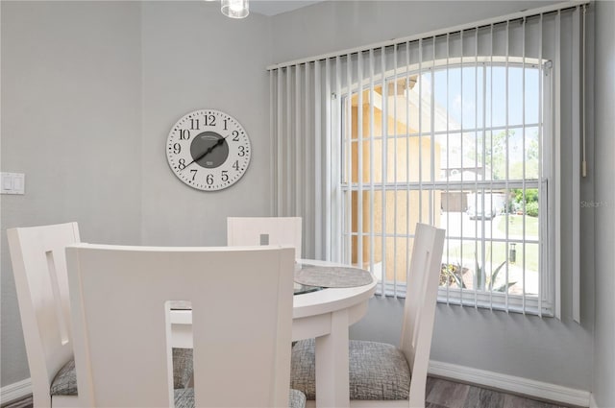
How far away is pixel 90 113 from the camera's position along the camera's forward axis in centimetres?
264

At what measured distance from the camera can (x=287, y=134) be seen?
3107mm

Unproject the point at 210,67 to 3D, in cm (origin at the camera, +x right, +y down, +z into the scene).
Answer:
(-75, -105, 311)

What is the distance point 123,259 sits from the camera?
29.6 inches

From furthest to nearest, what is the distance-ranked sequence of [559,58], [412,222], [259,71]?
[259,71] → [412,222] → [559,58]

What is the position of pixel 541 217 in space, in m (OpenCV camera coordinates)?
(1.31, 0.08, 2.25)

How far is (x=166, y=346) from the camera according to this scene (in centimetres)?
78

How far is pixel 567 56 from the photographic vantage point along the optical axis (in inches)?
85.7

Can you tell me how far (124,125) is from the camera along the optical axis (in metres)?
2.83

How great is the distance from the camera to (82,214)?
2590mm

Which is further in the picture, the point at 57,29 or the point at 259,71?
the point at 259,71

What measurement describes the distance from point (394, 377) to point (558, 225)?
1.39m

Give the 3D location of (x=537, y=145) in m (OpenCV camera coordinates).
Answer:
(1.30, -0.33, 2.27)

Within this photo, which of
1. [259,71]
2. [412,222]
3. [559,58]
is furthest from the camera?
[259,71]

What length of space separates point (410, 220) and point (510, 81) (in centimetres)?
102

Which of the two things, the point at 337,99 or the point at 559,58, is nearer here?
the point at 559,58

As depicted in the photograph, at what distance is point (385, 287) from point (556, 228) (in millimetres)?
1092

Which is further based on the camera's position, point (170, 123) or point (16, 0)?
point (170, 123)

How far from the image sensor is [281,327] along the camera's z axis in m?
0.80

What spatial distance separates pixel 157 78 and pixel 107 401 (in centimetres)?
263

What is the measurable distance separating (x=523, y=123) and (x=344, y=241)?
137cm

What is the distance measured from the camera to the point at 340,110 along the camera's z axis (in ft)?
9.77

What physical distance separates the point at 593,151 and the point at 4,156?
3.14m
